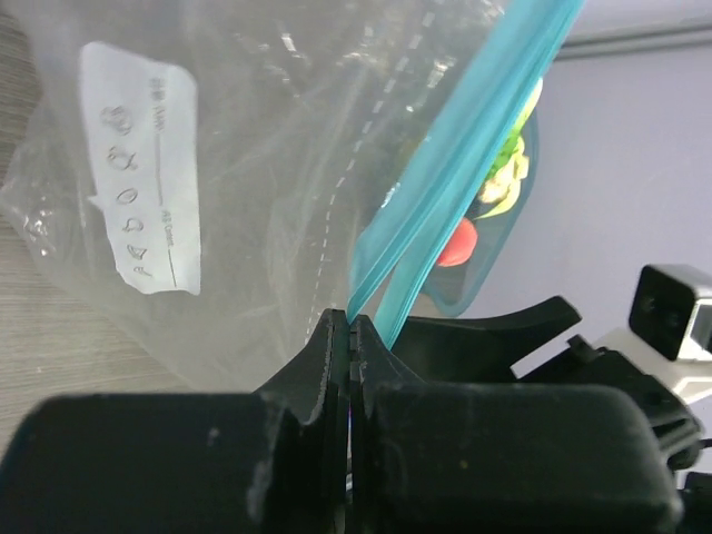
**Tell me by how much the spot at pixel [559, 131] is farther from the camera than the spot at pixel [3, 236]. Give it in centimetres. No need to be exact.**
46

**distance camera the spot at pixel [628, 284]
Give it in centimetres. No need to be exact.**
65

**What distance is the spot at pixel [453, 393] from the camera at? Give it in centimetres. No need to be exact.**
3

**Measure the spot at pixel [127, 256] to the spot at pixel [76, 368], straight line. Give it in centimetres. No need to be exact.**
9

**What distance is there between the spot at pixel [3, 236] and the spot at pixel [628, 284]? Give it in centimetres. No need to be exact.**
74

